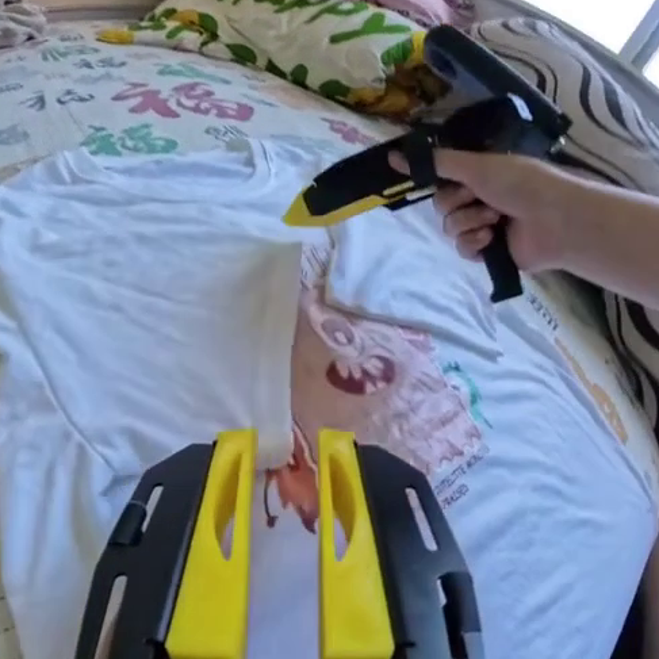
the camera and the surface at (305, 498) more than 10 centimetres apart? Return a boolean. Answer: true
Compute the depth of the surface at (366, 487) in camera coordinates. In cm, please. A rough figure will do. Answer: About 9 centimetres from the camera.
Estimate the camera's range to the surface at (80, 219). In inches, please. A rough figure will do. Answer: 10 inches from the camera.
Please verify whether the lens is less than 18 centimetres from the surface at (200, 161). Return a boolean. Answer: false
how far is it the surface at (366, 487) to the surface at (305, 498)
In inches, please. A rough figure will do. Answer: Somewhere around 4 inches.
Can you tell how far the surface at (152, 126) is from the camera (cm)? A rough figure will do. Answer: 39 centimetres from the camera.
